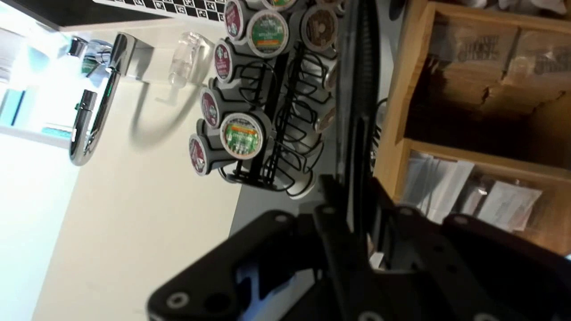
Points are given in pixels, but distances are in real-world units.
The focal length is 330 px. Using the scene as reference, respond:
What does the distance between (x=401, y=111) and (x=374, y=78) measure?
23.3 centimetres

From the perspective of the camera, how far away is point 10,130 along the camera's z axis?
1.481 m

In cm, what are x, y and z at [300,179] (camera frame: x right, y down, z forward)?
(1.6, 2.4, 43.1)

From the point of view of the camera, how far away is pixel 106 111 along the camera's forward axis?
2.962 ft

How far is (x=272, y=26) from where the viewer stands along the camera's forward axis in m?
0.370

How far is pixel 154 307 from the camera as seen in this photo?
0.253 ft

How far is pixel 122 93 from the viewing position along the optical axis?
3.429 ft

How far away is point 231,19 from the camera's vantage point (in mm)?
412

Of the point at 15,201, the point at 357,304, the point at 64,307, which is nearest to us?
the point at 357,304

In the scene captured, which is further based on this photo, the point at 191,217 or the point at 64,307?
the point at 64,307

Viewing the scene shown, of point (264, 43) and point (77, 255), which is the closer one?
point (264, 43)

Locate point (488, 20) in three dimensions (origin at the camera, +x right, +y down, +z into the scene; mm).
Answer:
(194, -137, 319)

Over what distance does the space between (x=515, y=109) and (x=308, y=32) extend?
0.853 feet

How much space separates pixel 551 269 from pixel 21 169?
5.607ft

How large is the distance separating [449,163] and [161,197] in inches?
29.44

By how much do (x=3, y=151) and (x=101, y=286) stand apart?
38.35 inches

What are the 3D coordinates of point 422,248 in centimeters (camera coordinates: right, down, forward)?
(3.9, 2.6, 9.7)

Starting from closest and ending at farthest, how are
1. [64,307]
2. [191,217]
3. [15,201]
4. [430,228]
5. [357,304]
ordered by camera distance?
[357,304]
[430,228]
[191,217]
[64,307]
[15,201]

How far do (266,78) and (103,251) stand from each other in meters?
0.812

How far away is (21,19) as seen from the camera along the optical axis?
1.064 meters

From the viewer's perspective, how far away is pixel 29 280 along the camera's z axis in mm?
1152

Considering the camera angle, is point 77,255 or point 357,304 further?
point 77,255

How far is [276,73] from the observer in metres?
0.411
